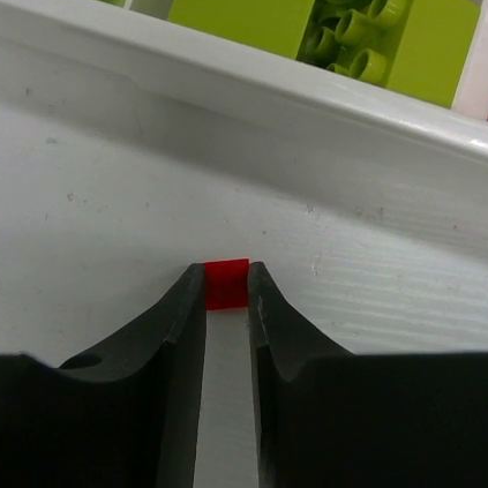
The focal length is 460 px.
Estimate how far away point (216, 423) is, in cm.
15.2
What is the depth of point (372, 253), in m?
0.152
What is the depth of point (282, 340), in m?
0.083
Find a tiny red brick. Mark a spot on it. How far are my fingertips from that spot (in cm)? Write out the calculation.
Where the fingertips would meet: at (228, 273), depth ≈ 14.9 cm
Tiny red brick: at (226, 284), depth ≈ 15.1 cm
Forward = object depth - fingertip depth = 15.1 - 14.9 = 0.2 cm
Right of the fingertips ≈ -0.1 cm
Down from the fingertips ≈ 0.4 cm
Total distance = √(forward² + right² + down²) = √(0.2² + (-0.1)² + 0.4²) = 0.5 cm
